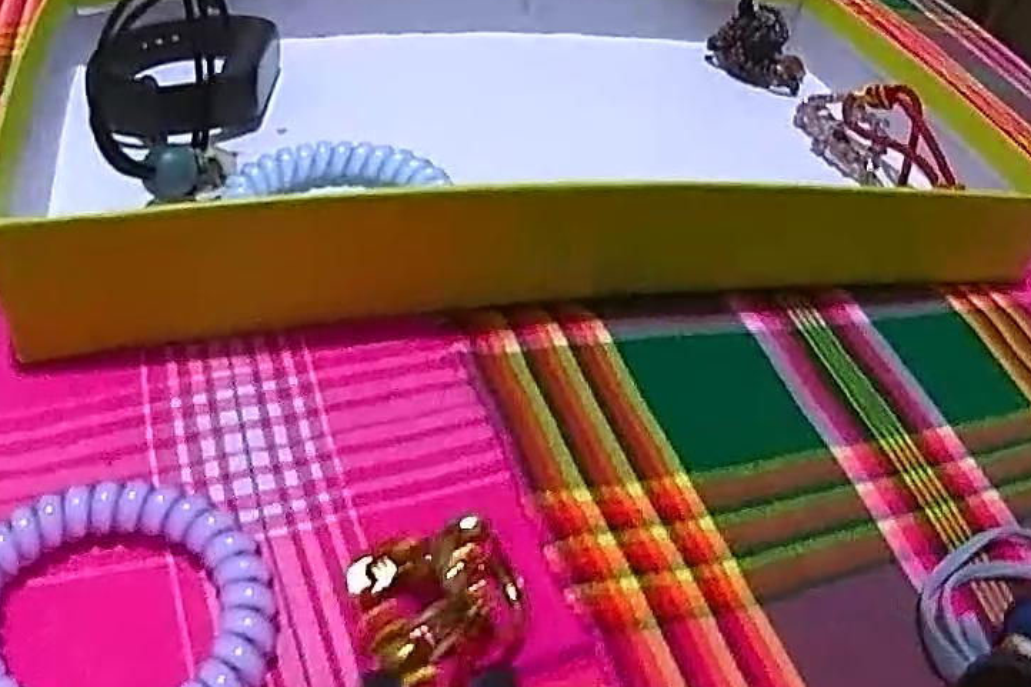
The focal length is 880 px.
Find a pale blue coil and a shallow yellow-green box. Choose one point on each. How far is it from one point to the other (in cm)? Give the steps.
Pale blue coil: pixel (320, 163), depth ≈ 20.4 cm
Shallow yellow-green box: pixel (701, 150), depth ≈ 24.0 cm
Offset in the image plane ≈ 10.9 cm
Depth offset = 24.0 − 20.4 = 3.6 cm
Straight-line distance = √(offset in the image plane² + depth offset²) = √(10.9² + 3.6²) = 11.5 cm
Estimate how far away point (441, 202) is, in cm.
15.6
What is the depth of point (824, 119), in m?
0.255
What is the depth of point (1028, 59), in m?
0.880
